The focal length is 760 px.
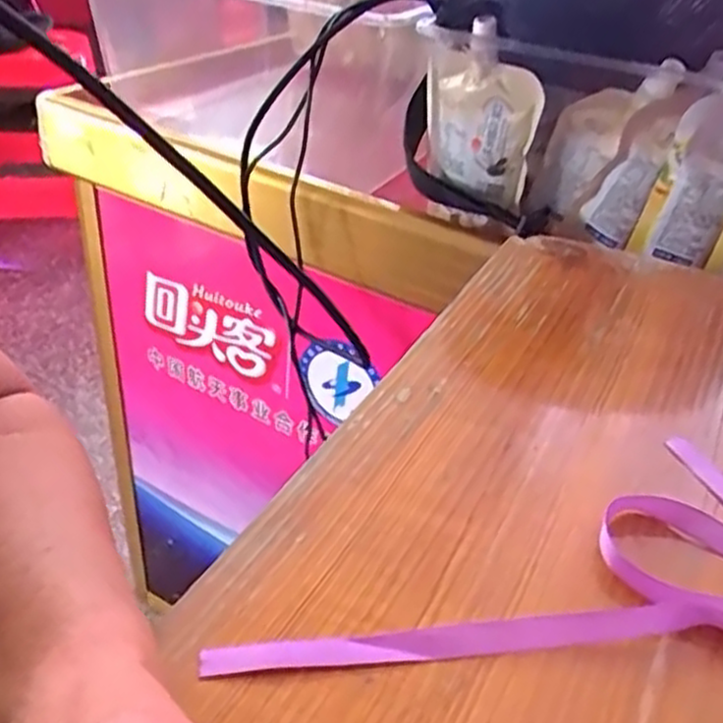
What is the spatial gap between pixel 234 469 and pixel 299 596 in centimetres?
58.0

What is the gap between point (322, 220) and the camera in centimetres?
58.1

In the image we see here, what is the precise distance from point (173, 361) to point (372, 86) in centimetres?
36.9

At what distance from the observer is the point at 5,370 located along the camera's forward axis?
0.970 feet

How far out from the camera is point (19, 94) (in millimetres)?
1709

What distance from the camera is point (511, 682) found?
0.724 feet

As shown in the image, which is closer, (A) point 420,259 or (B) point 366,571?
(B) point 366,571

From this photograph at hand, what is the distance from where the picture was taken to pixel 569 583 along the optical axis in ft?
0.844

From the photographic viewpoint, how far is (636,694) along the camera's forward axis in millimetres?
217

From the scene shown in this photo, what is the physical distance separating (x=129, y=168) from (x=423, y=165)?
0.902 feet

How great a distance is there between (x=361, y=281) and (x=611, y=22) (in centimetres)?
25.1

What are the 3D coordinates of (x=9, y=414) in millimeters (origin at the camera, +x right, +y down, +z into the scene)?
(-130, 19, 280)

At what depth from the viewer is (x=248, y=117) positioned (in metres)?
0.823

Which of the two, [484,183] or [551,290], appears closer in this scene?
[551,290]

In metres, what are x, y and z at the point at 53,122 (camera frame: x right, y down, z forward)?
(-0.283, -0.220, 0.698)

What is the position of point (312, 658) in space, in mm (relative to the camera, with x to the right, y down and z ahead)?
(-14, 87, 223)

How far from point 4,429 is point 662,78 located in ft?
1.343

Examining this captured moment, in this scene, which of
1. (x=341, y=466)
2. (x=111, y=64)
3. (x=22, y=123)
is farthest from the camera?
(x=22, y=123)

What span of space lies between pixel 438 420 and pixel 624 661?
126mm

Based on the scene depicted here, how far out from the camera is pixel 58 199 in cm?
178.1

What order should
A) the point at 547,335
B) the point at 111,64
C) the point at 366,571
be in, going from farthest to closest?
the point at 111,64
the point at 547,335
the point at 366,571

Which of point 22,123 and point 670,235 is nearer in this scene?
point 670,235

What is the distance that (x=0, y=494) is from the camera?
0.766ft
